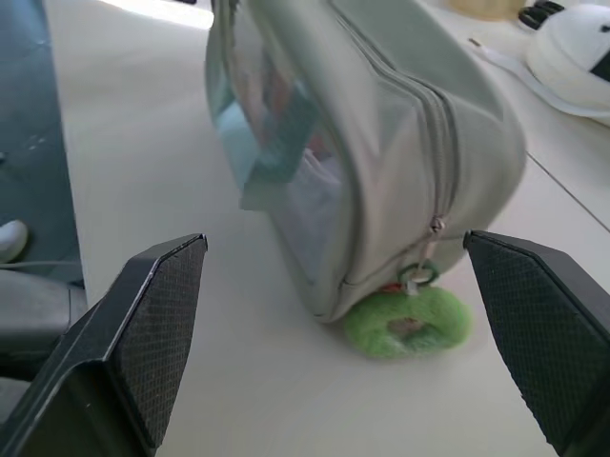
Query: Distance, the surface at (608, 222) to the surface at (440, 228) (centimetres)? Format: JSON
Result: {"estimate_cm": 23.5}
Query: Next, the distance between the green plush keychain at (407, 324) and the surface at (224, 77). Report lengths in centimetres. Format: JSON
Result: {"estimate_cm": 19.5}
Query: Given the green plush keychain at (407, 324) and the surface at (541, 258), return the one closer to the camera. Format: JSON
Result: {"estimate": "surface at (541, 258)"}
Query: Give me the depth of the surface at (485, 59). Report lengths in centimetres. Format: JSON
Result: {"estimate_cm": 45.6}
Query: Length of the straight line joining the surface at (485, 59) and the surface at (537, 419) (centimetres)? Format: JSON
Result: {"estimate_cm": 49.0}
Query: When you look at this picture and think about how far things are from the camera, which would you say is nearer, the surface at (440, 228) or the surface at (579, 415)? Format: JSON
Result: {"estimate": "surface at (579, 415)"}
